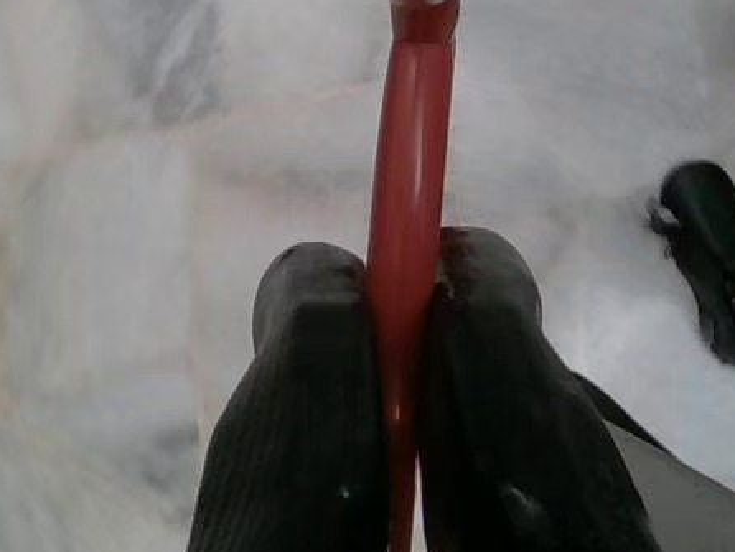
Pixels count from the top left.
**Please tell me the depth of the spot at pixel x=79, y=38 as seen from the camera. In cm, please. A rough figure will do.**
65

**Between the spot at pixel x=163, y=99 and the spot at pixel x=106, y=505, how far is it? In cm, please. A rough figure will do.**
41

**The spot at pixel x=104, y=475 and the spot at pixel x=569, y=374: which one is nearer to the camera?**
spot at pixel x=569, y=374

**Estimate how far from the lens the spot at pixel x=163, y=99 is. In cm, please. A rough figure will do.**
64

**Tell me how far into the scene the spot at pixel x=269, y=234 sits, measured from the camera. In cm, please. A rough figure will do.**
64

